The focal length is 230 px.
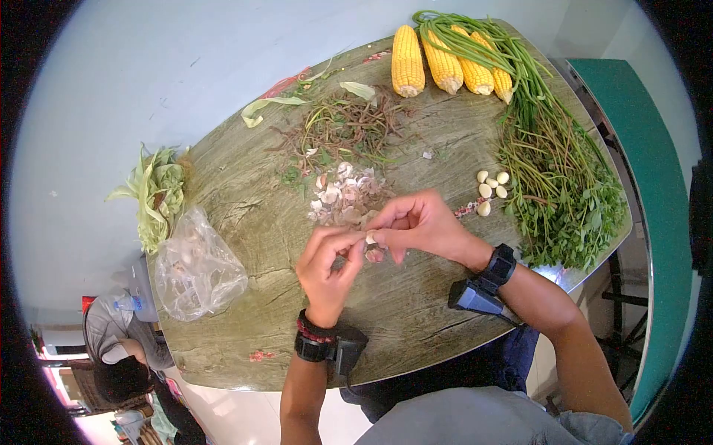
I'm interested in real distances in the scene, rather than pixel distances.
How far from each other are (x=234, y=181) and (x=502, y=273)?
1.572 ft

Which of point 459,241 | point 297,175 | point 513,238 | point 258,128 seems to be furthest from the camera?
point 258,128

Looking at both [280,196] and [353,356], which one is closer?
[353,356]

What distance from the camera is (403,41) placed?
1.020ft

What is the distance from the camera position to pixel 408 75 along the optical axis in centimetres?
29.8

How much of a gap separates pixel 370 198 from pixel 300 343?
0.749 ft

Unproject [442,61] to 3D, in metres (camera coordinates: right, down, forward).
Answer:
(0.135, -0.252, 0.289)

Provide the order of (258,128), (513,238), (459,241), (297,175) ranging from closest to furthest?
(459,241) < (513,238) < (297,175) < (258,128)

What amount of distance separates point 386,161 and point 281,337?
33.6cm

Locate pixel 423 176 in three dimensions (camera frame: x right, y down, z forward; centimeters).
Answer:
(9.4, -6.0, 32.2)

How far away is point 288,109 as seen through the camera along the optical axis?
1.312 feet

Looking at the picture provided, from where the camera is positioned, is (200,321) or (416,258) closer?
(416,258)

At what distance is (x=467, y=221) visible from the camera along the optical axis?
0.298m

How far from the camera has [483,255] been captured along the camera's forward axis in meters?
0.238

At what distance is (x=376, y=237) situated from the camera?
256 mm

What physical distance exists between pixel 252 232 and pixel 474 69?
1.543 ft

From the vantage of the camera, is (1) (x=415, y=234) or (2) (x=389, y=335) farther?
(2) (x=389, y=335)

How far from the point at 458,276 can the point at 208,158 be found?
55.8cm

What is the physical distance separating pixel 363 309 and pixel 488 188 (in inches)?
9.91

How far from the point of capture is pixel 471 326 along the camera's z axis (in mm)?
274

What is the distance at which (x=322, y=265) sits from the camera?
0.778ft

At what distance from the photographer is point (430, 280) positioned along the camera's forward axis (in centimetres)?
29.9

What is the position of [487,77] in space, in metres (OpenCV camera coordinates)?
(0.203, -0.222, 0.269)
